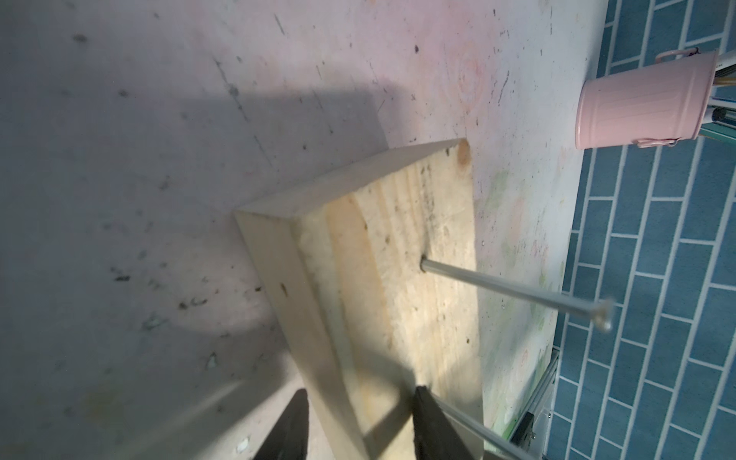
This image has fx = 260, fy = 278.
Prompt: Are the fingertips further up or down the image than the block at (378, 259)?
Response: In the image, the fingertips appear further down.

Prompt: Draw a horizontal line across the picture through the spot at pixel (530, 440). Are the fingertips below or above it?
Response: In the picture, the fingertips are above the spot at pixel (530, 440).

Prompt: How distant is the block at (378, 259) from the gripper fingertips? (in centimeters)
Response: Estimated at 5 centimeters.

